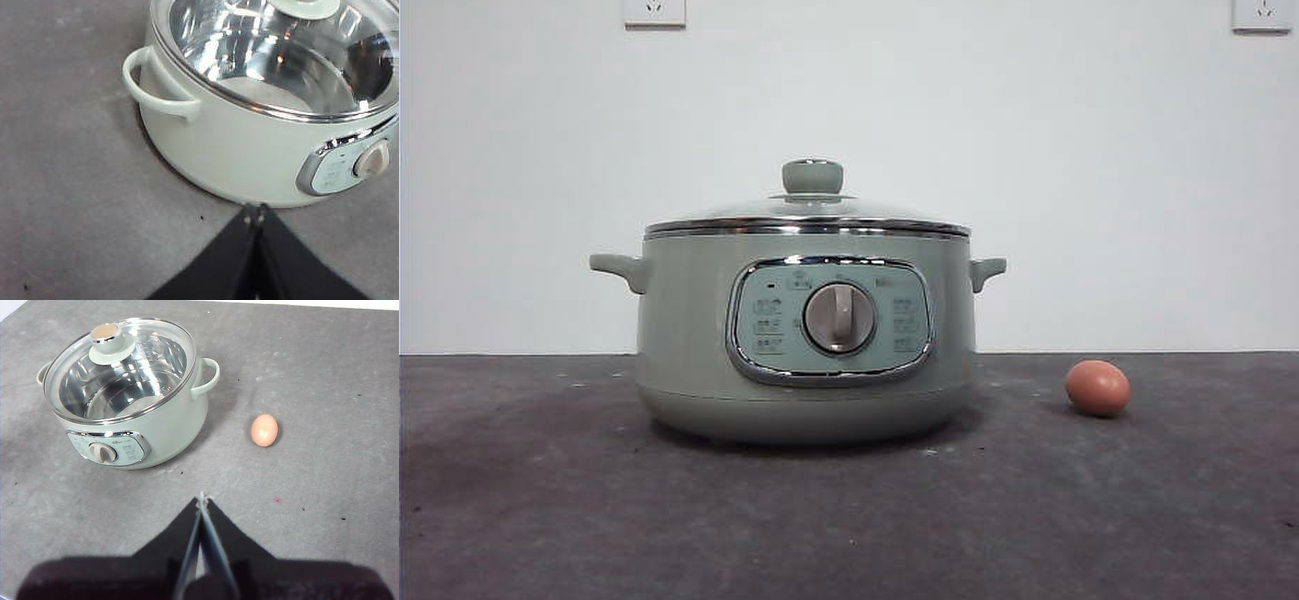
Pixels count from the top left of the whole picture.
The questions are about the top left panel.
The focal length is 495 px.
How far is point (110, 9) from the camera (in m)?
0.619
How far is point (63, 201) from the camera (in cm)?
42.7
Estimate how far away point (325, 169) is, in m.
0.395
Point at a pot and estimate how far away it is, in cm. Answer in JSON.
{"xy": [269, 76], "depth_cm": 55.4}
